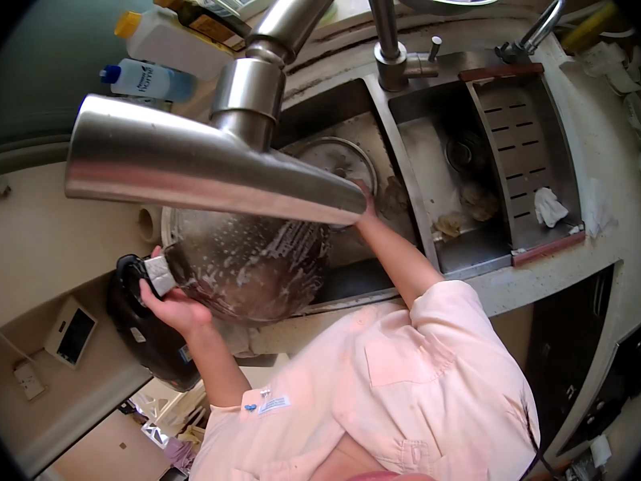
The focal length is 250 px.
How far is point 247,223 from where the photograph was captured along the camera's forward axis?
1.060 feet

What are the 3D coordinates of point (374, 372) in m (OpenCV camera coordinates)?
(0.055, 0.134, 0.220)

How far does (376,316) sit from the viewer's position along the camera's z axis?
379 millimetres

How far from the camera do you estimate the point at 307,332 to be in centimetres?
51.9

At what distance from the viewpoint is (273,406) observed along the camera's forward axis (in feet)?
0.76

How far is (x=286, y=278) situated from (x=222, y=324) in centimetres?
29.8

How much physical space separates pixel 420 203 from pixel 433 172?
0.832ft

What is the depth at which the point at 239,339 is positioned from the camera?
0.56 m

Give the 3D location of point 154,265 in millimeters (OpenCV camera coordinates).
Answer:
(-220, 32, 270)

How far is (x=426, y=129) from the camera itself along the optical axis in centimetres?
55.9

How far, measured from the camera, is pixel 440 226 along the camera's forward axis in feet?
1.87

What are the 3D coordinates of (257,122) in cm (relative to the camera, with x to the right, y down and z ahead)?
(-2.2, -4.1, 7.6)

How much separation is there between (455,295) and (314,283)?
23.6 cm

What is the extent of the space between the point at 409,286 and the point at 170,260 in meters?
0.35

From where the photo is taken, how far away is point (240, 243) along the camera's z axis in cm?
31.8

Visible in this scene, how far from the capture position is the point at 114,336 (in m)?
0.44
